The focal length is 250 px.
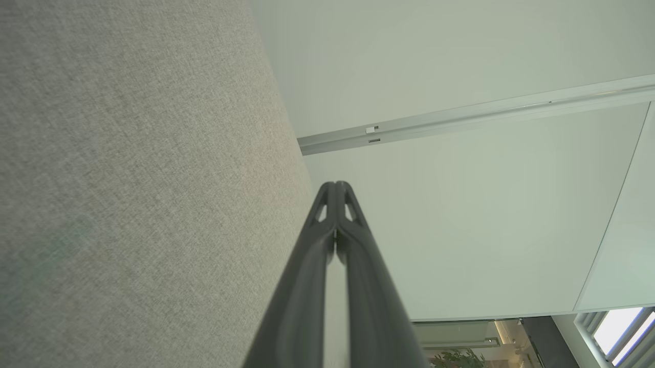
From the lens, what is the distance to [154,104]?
0.15 meters

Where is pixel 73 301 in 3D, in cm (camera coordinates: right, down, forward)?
(-11.2, 5.6, 10.2)

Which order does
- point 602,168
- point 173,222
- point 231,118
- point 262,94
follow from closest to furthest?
point 173,222, point 231,118, point 262,94, point 602,168

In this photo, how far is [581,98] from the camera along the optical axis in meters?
0.60

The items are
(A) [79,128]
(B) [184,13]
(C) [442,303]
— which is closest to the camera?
(A) [79,128]

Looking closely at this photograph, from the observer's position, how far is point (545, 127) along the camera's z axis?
0.64 m

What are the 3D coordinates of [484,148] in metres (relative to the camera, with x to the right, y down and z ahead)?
(0.426, -0.073, 0.682)

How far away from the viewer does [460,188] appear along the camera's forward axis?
747 millimetres

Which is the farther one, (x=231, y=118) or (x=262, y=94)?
(x=262, y=94)

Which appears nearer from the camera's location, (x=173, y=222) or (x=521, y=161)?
(x=173, y=222)

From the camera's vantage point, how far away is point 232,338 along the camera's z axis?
193mm

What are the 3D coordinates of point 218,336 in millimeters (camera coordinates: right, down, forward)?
(-81, 118, 179)

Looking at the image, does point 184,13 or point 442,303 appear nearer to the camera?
point 184,13

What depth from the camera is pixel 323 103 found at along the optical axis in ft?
2.09

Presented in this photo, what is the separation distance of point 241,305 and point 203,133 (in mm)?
145

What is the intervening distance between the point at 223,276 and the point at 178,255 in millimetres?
48

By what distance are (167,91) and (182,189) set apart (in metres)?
0.07

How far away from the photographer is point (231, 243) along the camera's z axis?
20.7cm

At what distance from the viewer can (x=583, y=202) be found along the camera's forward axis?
28.84 inches

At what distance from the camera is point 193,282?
165 mm

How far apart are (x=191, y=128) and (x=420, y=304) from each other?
1165 millimetres

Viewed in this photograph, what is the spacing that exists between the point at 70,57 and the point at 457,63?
653 mm

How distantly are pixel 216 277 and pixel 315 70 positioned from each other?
0.53 m
